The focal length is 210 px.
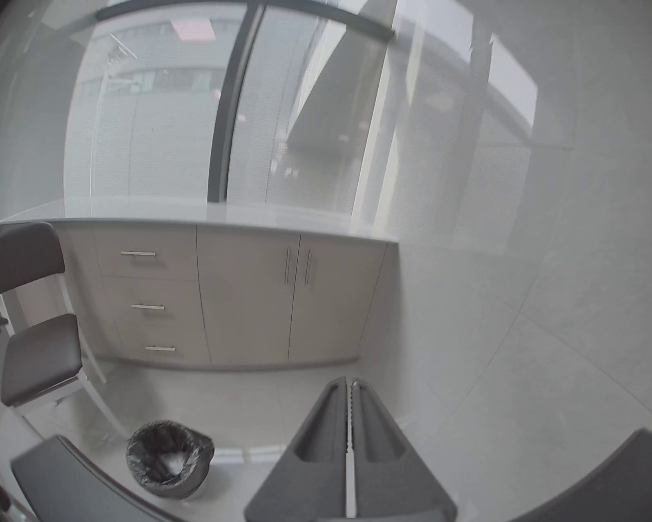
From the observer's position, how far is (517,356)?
355 mm

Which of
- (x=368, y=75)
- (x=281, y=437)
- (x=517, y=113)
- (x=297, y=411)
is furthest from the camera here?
(x=368, y=75)

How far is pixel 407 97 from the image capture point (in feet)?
2.629

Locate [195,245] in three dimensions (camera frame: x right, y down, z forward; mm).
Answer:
(-466, -57, 693)

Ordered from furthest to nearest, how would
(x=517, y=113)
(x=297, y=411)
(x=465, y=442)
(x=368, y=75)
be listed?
(x=368, y=75)
(x=297, y=411)
(x=465, y=442)
(x=517, y=113)

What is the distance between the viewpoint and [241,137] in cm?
100.2

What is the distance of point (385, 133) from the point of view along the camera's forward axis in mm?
992

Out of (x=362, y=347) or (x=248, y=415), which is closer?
(x=248, y=415)

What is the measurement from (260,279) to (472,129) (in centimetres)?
89.8

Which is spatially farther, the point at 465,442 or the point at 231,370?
the point at 231,370

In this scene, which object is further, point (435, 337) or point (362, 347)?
point (362, 347)

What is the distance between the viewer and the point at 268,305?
0.856 m

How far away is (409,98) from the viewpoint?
31.14 inches

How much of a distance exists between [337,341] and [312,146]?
1.066m

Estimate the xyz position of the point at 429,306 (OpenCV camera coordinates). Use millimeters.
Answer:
(358, 158, 671)

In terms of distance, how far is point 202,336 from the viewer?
0.831 meters

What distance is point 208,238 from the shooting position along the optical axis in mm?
697

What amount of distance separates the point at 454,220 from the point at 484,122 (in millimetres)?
321

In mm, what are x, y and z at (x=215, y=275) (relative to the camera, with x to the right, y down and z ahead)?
(-416, 51, 752)

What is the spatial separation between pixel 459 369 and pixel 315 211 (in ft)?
3.592

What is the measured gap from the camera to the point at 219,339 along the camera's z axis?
85.9cm

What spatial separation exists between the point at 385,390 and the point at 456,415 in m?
0.431

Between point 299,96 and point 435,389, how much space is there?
1491mm
